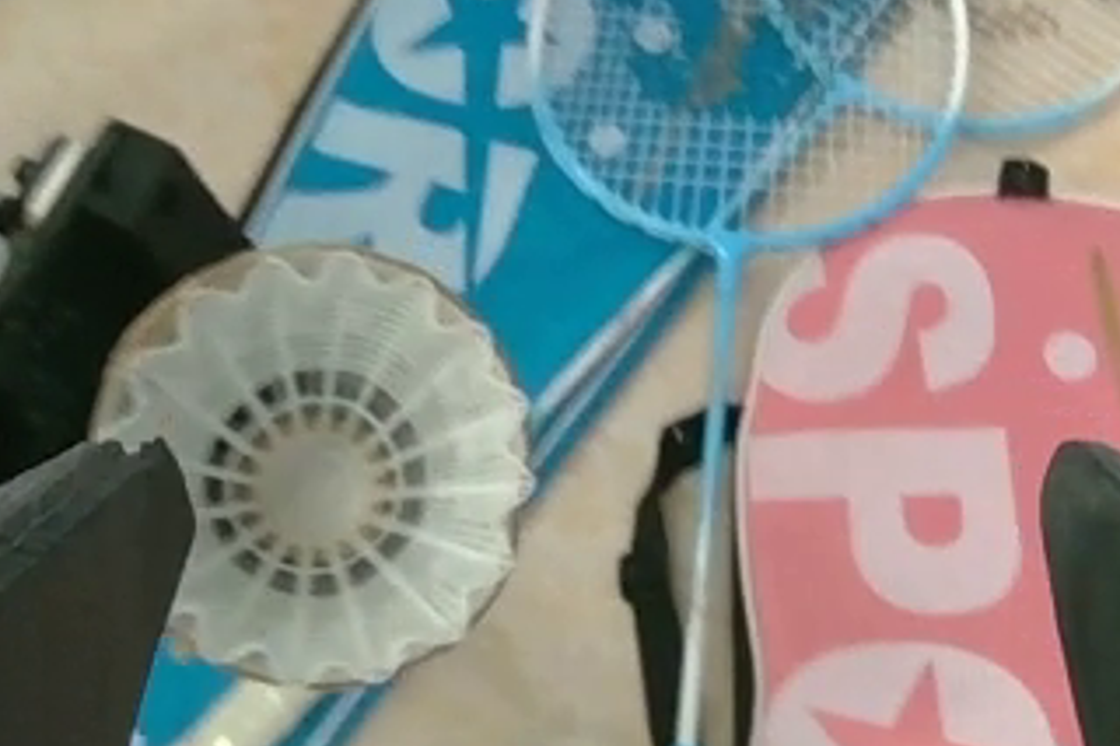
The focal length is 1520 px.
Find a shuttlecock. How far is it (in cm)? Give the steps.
Position in the image: (316, 376)
Endpoints: (257, 249), (398, 670)
Apparent span = sqrt((398 - 257)^2 + (670 - 249)^2) = 444 px
Actual span: about 7.0 cm
Depth = focal length * actual span / apparent span = 1520 * 7.0 / 444 = 24.0 cm
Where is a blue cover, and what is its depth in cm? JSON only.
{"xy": [418, 176], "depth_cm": 67.8}
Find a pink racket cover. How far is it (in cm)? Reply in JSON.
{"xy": [1006, 330], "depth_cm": 61.6}
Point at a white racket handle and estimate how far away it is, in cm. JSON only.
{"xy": [243, 726], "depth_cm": 54.2}
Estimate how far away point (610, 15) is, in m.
0.713
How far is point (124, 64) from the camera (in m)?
0.739
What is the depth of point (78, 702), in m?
0.124
